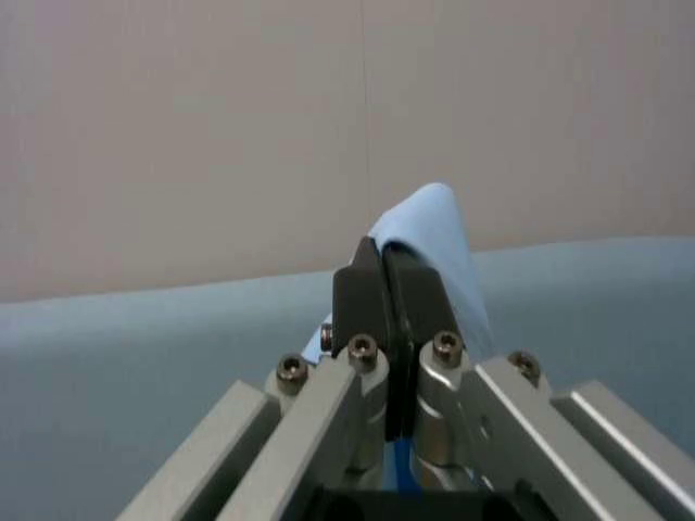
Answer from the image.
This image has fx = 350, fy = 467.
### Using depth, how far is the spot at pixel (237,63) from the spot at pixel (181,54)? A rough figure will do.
approximately 10 centimeters

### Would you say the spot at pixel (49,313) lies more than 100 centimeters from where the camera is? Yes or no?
no

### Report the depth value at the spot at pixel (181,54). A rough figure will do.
approximately 63 centimeters

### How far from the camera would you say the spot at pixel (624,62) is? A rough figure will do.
approximately 63 centimeters

